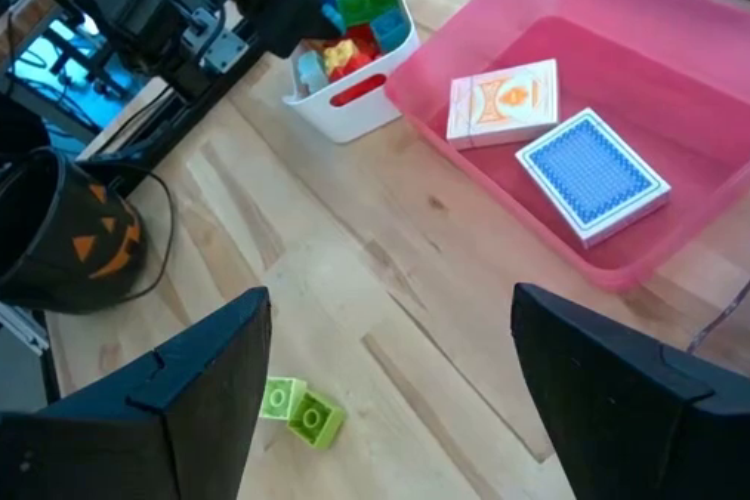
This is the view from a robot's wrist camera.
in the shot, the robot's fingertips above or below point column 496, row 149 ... below
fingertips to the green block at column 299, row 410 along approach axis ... 0.21 metres
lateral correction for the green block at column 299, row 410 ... left
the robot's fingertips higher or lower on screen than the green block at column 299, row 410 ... higher
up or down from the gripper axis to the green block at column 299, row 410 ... down
